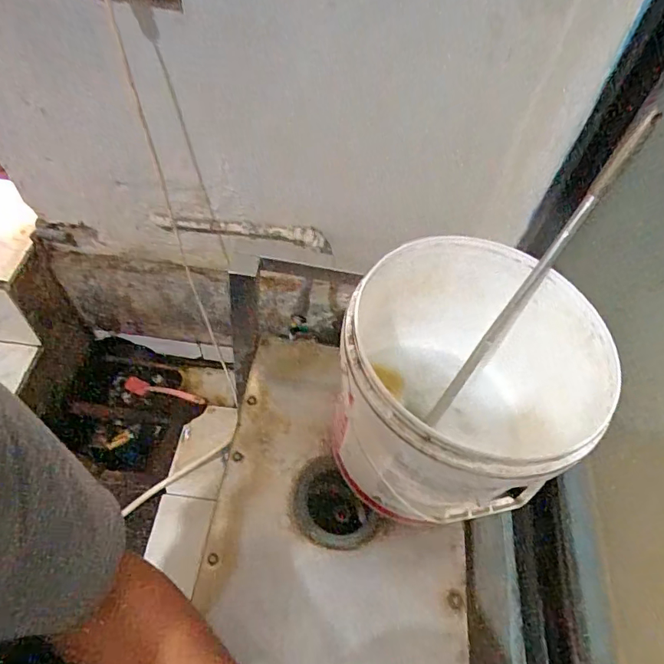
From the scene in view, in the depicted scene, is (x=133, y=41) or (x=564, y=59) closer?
(x=133, y=41)

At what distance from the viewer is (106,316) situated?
1419mm

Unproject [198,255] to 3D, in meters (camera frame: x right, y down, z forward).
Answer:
(-0.335, -0.192, 1.226)

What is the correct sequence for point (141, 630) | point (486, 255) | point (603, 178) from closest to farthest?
point (141, 630), point (603, 178), point (486, 255)

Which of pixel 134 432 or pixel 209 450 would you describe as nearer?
pixel 209 450

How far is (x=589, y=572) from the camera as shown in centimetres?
59.7

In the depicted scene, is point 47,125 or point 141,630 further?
point 47,125

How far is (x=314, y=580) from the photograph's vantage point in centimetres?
67.5

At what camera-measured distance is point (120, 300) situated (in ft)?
4.397

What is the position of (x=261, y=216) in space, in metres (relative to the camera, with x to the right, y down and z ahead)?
(-0.163, -0.267, 1.129)

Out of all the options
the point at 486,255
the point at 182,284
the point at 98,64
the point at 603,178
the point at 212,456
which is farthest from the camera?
the point at 212,456

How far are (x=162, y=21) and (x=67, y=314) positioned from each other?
927mm

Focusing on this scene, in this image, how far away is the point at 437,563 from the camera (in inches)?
27.36

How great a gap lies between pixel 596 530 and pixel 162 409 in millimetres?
1316

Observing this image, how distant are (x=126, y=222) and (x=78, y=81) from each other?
0.339 m

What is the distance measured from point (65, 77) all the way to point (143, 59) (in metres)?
0.147

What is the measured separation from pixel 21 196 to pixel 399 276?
0.974 metres

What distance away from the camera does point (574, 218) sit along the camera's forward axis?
23.62 inches

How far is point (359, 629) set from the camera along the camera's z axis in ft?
2.118

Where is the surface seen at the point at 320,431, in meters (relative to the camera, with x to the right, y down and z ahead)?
(-0.019, 0.161, 0.792)

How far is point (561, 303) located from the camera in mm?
623

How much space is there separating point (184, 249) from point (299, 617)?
0.867 m

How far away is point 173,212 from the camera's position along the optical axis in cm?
112.4
